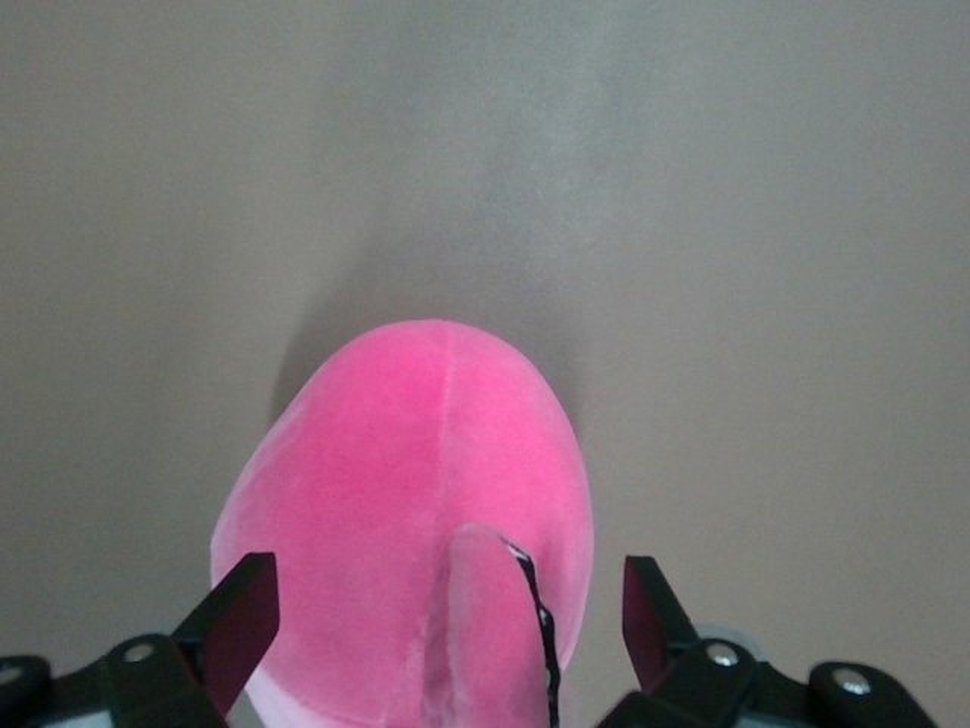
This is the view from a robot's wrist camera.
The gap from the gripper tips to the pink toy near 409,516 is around 2.7 centimetres.
